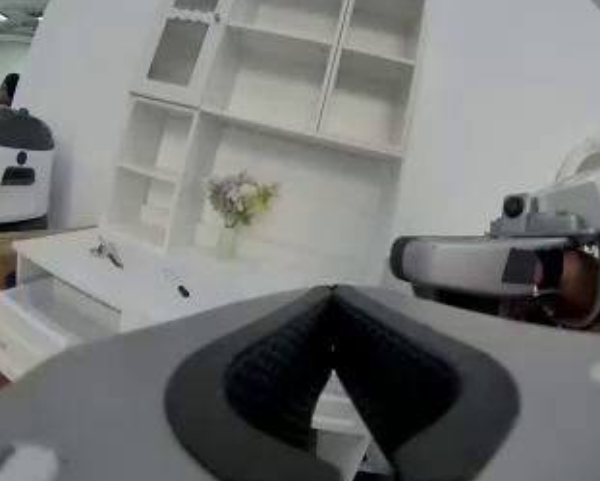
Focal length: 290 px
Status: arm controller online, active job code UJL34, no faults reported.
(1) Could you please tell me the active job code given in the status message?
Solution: UJL34
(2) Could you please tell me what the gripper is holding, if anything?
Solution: Nothing, it appears empty
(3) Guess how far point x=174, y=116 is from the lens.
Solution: 45.1 inches.
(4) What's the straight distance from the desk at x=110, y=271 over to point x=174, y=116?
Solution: 28.5 inches.
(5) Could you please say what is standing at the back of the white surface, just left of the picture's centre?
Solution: A vase of flowers
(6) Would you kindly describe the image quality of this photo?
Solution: The photo is brightly lit but somewhat soft and low in detail.
